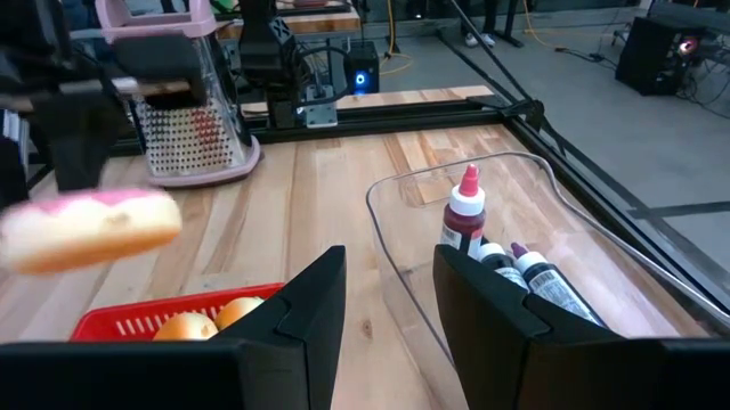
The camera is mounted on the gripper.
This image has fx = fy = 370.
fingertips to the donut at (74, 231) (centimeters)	15.3
